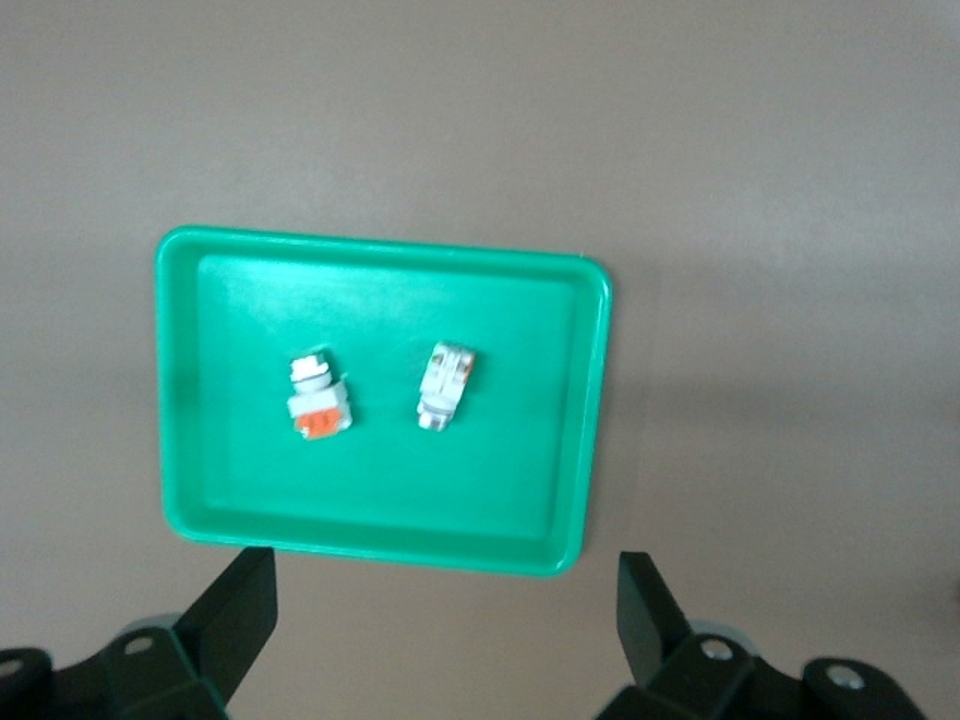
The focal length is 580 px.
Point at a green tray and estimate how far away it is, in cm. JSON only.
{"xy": [485, 494], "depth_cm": 47.9}
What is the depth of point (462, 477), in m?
0.48
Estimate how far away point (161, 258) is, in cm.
42.4
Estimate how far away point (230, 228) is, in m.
0.42
